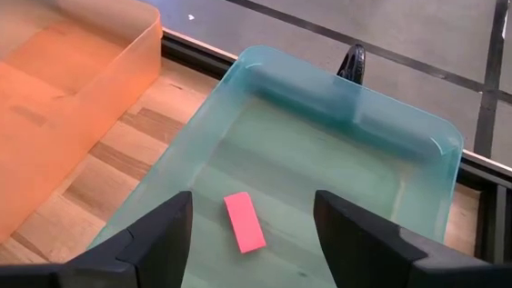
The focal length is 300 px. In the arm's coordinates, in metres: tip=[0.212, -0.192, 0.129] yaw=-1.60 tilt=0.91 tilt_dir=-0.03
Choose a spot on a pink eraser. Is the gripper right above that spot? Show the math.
Pink eraser: at (243, 222)
Going straight down, the gripper lands at: (241, 271)
Gap right in the picture ≈ 0.002 m
Gap up in the picture ≈ 0.036 m
Picture right, in the arm's axes = (cos(yaw), sin(yaw)) = (cos(-1.60), sin(-1.60)) = (-0.029, -1.000)
Picture up, in the arm's axes = (-sin(yaw), cos(yaw)) = (1.000, -0.029)
Move = gap right · picture right + gap up · picture up = 0.002 · (-0.029, -1.000) + 0.036 · (1.000, -0.029) = (0.036, -0.003) m
Goal = tip + move = (0.212, -0.192) + (0.036, -0.003) = (0.248, -0.195) m
Length of the move = √(0.036² + (-0.003)²) = 0.036 m
Lined up (within 0.02 m)? 0.036 ≥ 0.02, so no
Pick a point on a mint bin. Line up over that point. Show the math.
Mint bin: at (369, 124)
Going straight down, the gripper lands at: (241, 271)
Gap right in the picture ≈ 0.119 m
Gap up in the picture ≈ 0.122 m
Picture right, in the arm's axes = (cos(yaw), sin(yaw)) = (cos(-1.60), sin(-1.60)) = (-0.029, -1.000)
Picture up, in the arm's axes = (-sin(yaw), cos(yaw)) = (1.000, -0.029)
Move = gap right · picture right + gap up · picture up = 0.119 · (-0.029, -1.000) + 0.122 · (1.000, -0.029) = (0.119, -0.123) m
Goal = tip + move = (0.212, -0.192) + (0.119, -0.123) = (0.331, -0.315) m
Length of the move = √(0.119² + (-0.123)²) = 0.171 m
Lined up already (within 0.02 m)? 0.171 ≥ 0.02, so no
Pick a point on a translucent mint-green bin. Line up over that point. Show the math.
Translucent mint-green bin: at (360, 106)
Going straight down, the gripper lands at: (241, 271)
Gap right in the picture ≈ 0.105 m
Gap up in the picture ≈ 0.129 m
Picture right, in the arm's axes = (cos(yaw), sin(yaw)) = (cos(-1.60), sin(-1.60)) = (-0.029, -1.000)
Picture up, in the arm's axes = (-sin(yaw), cos(yaw)) = (1.000, -0.029)
Move = gap right · picture right + gap up · picture up = 0.105 · (-0.029, -1.000) + 0.129 · (1.000, -0.029) = (0.126, -0.109) m
Goal = tip + move = (0.212, -0.192) + (0.126, -0.109) = (0.338, -0.301) m
Length of the move = √(0.126² + (-0.109)²) = 0.167 m
Lined up already (within 0.02 m)? 0.167 ≥ 0.02, so no
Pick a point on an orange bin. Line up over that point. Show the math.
Orange bin: at (33, 96)
Going straight down, the gripper lands at: (241, 271)
Gap right in the picture ≈ -0.217 m
Gap up in the picture ≈ 0.169 m
Picture right, in the arm's axes = (cos(yaw), sin(yaw)) = (cos(-1.60), sin(-1.60)) = (-0.029, -1.000)
Picture up, in the arm's axes = (-sin(yaw), cos(yaw)) = (1.000, -0.029)
Move = gap right · picture right + gap up · picture up = -0.217 · (-0.029, -1.000) + 0.169 · (1.000, -0.029) = (0.175, 0.212) m
Goal = tip + move = (0.212, -0.192) + (0.175, 0.212) = (0.387, 0.020) m
Length of the move = √(0.175² + 0.212²) = 0.275 m
Lined up already (within 0.02 m)? 0.275 ≥ 0.02, so no
